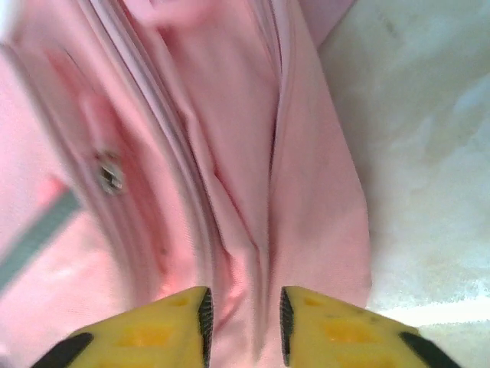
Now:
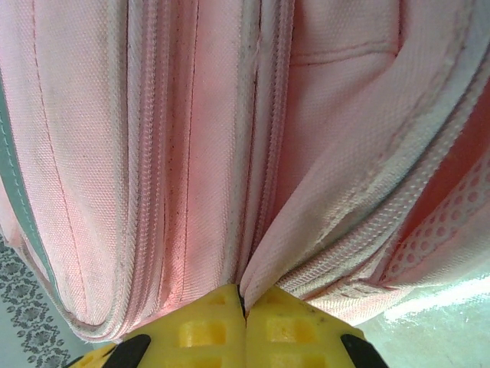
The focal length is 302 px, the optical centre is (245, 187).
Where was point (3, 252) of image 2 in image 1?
out of view
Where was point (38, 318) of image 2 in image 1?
out of view
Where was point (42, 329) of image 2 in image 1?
out of view
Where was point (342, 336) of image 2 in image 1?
on the gripper
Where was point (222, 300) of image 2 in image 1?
on the gripper
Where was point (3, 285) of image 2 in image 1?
out of view
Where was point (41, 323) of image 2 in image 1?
out of view
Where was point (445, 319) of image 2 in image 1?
out of view
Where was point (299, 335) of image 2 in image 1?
on the gripper
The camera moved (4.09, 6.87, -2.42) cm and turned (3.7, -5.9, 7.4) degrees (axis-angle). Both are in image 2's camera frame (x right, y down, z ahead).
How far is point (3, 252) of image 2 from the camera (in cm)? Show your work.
Same point in image 1: out of view, so can't triangulate
Depth by eye ~ 72.0 cm
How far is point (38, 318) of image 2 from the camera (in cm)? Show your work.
Same point in image 1: out of view, so can't triangulate
Depth by eye ~ 68.8 cm
